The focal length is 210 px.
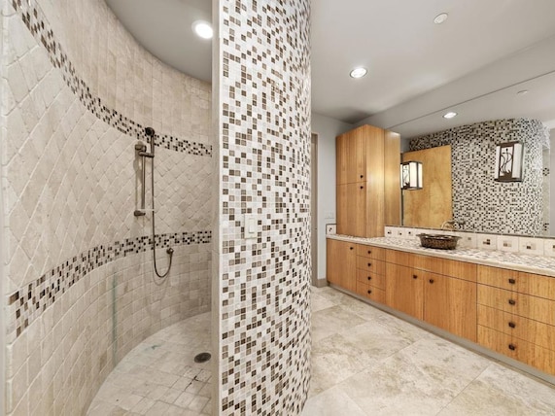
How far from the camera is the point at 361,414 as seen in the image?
4.18 ft

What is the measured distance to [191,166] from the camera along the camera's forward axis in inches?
92.6

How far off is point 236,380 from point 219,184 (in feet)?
2.94

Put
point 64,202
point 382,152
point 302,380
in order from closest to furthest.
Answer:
point 64,202, point 302,380, point 382,152

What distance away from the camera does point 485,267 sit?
1.79m

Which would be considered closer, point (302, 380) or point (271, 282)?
point (271, 282)

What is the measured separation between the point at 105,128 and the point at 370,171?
9.71ft

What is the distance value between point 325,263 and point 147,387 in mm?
2623

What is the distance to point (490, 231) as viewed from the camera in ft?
7.20

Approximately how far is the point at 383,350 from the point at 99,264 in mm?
2320

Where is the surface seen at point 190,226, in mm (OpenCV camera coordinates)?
(-956, 211, 2373)

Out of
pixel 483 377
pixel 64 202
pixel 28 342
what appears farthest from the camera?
pixel 483 377

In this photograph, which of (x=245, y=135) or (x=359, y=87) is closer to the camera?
(x=245, y=135)

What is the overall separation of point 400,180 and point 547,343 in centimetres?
202

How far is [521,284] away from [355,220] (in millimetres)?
1784

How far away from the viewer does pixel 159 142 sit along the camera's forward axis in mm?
2091

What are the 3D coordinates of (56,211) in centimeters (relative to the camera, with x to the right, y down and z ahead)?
(-98, 2, 96)

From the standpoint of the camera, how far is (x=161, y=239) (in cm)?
214

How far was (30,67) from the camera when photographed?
78cm

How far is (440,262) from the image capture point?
2066mm

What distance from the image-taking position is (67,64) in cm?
108

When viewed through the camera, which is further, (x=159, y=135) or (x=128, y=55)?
(x=159, y=135)

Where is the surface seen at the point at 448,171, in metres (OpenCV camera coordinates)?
(2.06, -0.44, 2.57)
